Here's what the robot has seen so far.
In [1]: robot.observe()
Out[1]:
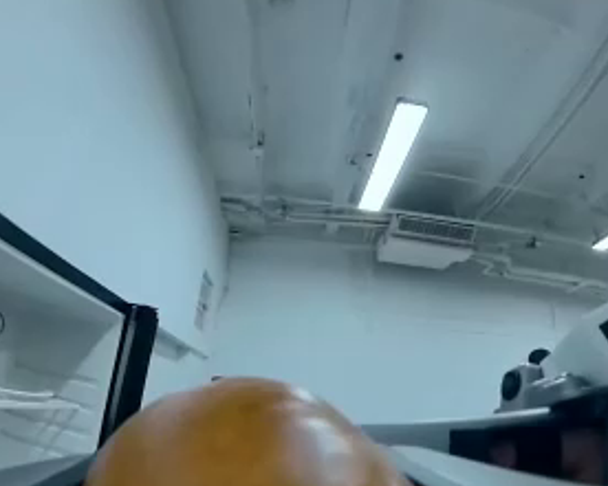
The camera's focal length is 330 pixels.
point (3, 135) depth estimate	0.77 m
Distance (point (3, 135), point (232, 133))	1.98 m
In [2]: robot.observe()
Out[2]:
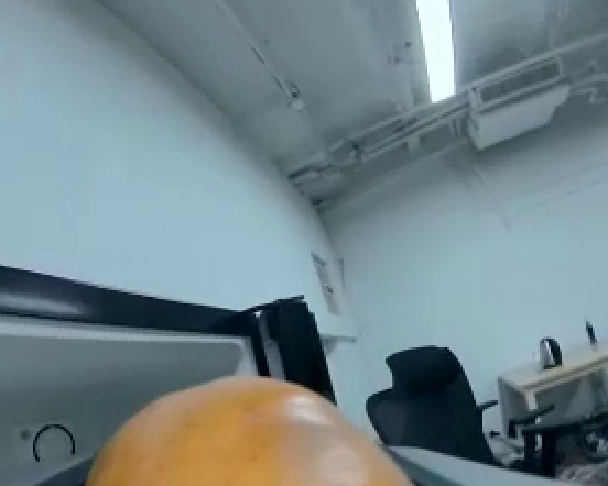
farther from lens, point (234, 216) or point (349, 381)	point (349, 381)
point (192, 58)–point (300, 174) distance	1.44 m
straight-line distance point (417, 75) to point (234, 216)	1.99 m
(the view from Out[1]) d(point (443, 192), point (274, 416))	3.59 m
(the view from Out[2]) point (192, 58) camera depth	1.92 m
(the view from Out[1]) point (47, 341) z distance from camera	0.43 m
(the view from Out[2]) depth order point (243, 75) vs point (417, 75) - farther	point (417, 75)
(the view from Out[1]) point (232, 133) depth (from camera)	2.64 m
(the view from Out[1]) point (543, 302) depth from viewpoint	3.67 m
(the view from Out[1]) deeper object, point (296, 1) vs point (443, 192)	point (443, 192)
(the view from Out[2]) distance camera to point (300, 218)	2.88 m
